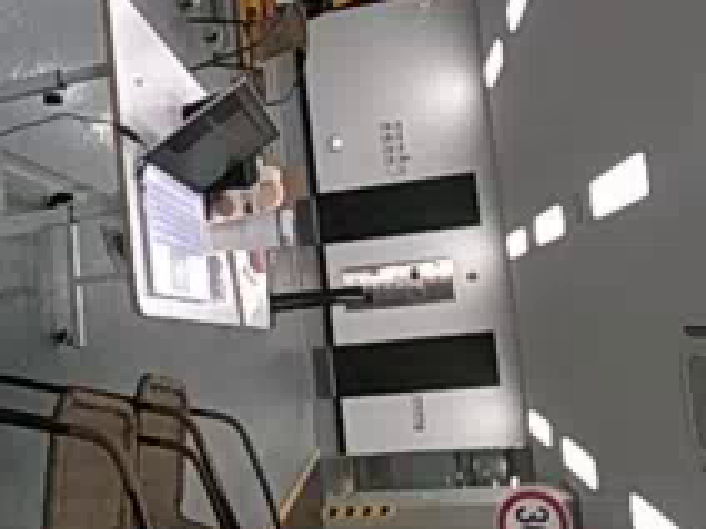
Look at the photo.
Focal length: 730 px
[request] Depth estimate for the surface at (138, 71), please. (Unit: meters) Just the number.
[reply] 1.31
[request] Does the surface at (411, 194) fall at a range of less than 19 m from the camera?
[reply] Yes.
[request] Looking at this photo, is the surface at (681, 98) or the surface at (84, 161) farther from where the picture was taken?
[reply] surface at (681, 98)
[request] the depth at the surface at (224, 364) in meters? Just the number.
[reply] 4.67
